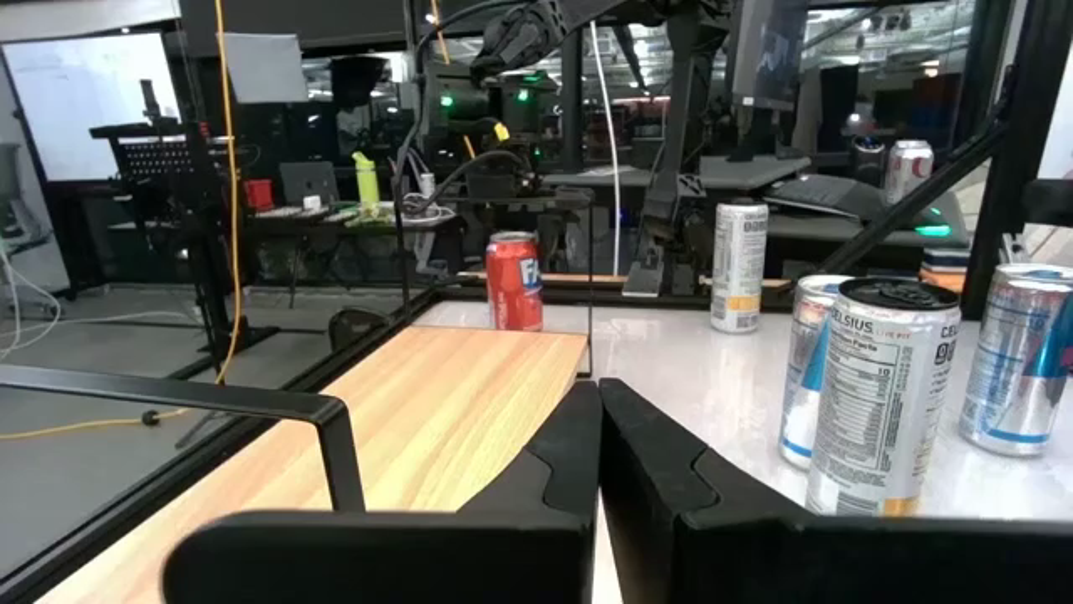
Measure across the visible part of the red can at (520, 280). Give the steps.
Physical span ≈ 6.1 cm
Edge pixels: (488, 283), (540, 279)
Span in the image = √((540 − 488)² + (283 − 279)²) = 52 px
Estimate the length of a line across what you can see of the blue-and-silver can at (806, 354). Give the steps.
Physical span ≈ 13.7 cm
Edge pixels: (784, 458), (824, 276)
Span in the image = √((824 − 784)² + (458 − 276)²) = 186 px
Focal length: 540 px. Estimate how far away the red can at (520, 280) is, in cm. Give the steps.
Depth = focal length × physical span / span in the image = 540 × 6.1 / 52 = 63.3 cm
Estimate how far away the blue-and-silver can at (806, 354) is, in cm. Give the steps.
Depth = focal length × physical span / span in the image = 540 × 13.7 / 186 = 39.8 cm
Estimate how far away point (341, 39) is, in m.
3.32
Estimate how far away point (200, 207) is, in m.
2.15
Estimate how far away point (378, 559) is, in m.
0.04
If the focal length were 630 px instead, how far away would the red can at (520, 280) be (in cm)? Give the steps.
Depth = focal length × physical span / span in the image = 630 × 6.1 / 52 = 73.9 cm
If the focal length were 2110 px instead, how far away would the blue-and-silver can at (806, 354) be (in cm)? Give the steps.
Depth = focal length × physical span / span in the image = 2110 × 13.7 / 186 = 155.4 cm
